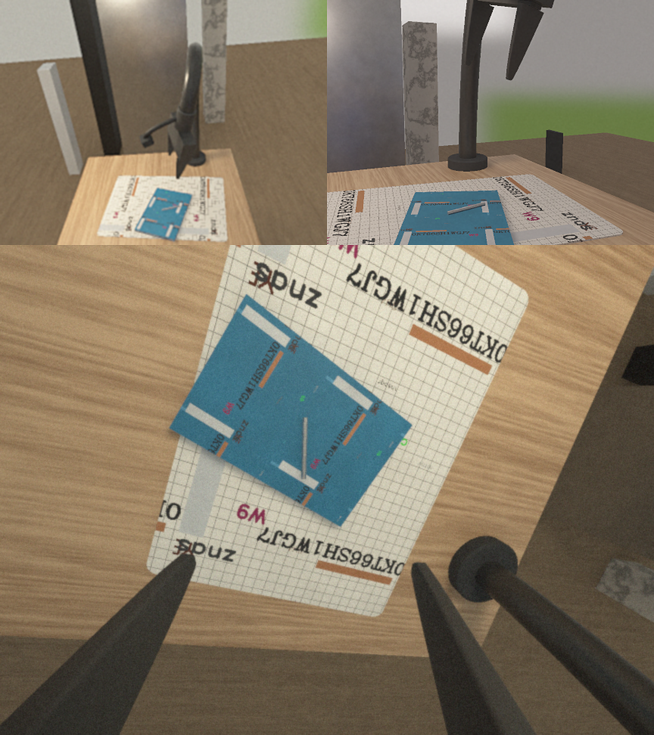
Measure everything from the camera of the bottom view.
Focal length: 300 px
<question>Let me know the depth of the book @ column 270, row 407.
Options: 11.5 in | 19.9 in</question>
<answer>11.5 in</answer>
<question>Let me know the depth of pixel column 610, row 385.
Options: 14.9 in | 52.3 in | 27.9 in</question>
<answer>52.3 in</answer>
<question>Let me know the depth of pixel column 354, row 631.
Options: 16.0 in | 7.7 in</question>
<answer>16.0 in</answer>
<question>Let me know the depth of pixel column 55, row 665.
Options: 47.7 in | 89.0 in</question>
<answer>47.7 in</answer>
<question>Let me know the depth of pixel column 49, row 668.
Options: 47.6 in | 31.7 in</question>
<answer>47.6 in</answer>
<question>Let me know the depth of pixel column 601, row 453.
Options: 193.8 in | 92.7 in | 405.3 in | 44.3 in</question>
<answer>44.3 in</answer>
